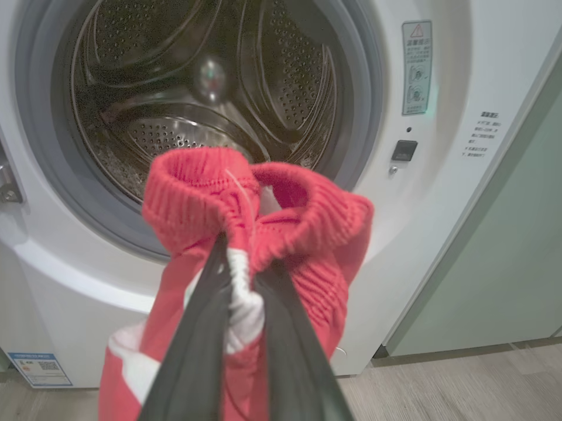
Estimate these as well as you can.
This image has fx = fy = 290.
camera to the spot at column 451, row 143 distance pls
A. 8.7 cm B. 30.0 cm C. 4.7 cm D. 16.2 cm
B
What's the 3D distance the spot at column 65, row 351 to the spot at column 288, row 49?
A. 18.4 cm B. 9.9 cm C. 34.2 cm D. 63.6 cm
D
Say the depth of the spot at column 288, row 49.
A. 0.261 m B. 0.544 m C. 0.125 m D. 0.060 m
B
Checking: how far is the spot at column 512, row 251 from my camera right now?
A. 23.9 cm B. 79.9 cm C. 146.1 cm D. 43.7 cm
D
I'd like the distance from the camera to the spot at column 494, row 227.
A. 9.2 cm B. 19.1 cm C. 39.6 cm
C
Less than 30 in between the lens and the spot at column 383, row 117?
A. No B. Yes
B
